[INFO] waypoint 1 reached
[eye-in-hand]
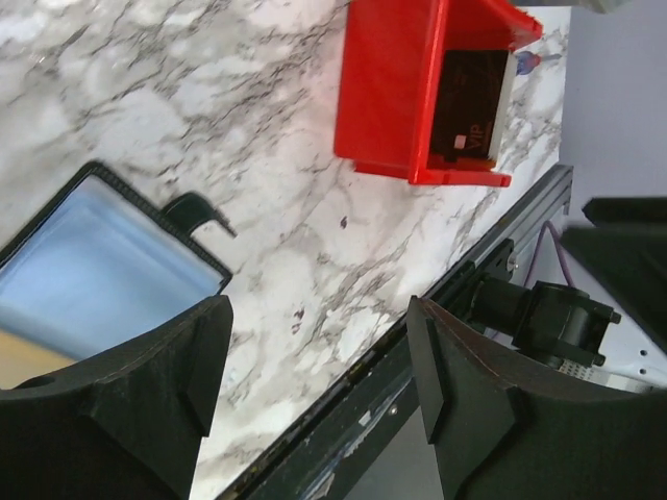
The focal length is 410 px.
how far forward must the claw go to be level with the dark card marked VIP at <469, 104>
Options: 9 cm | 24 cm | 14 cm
24 cm
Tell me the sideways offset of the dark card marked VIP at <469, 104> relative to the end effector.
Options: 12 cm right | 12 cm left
12 cm right
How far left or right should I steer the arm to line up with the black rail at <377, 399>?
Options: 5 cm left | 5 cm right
5 cm right
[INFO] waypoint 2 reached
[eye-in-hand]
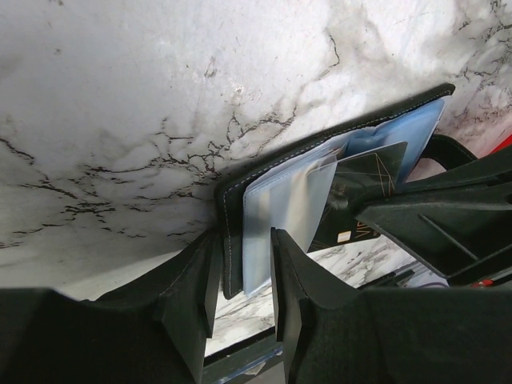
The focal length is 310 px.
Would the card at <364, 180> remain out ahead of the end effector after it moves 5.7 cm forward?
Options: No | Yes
No
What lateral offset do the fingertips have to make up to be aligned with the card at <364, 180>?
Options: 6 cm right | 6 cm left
6 cm right
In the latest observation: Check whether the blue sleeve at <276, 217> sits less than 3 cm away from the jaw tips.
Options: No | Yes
Yes
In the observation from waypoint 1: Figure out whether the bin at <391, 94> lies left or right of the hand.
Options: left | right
right
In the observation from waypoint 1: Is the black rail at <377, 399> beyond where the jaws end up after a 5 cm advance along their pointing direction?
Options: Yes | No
Yes
